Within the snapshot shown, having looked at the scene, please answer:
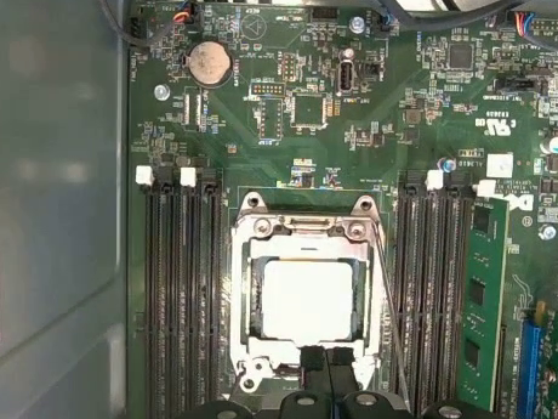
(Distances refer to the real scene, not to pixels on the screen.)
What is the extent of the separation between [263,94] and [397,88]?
66 mm

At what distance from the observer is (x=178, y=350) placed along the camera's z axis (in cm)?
25.1

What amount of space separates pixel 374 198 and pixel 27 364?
161 mm

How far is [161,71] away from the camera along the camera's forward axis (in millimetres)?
235

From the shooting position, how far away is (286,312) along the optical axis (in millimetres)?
239

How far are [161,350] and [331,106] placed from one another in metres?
0.150

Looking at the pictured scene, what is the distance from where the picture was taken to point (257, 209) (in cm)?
24.0

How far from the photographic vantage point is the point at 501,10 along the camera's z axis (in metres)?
0.218

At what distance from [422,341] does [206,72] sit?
0.171m

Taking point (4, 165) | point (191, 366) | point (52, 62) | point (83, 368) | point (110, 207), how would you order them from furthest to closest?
point (191, 366) > point (110, 207) > point (83, 368) > point (52, 62) > point (4, 165)

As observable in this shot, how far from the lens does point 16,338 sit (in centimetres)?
15.6

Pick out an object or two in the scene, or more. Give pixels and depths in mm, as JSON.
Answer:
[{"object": "cover", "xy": [307, 230], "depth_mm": 236}, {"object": "board", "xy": [314, 129], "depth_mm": 236}, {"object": "cpu", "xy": [314, 303], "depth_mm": 238}]

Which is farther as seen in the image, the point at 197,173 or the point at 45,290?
the point at 197,173

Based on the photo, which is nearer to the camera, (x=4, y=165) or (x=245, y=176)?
(x=4, y=165)

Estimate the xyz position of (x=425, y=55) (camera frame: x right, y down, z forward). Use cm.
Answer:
(7.2, -7.6, 23.0)

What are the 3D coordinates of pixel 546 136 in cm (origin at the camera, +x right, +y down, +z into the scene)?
(13.3, -3.6, 23.2)

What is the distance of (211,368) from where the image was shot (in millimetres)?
251

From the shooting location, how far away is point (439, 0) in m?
0.238
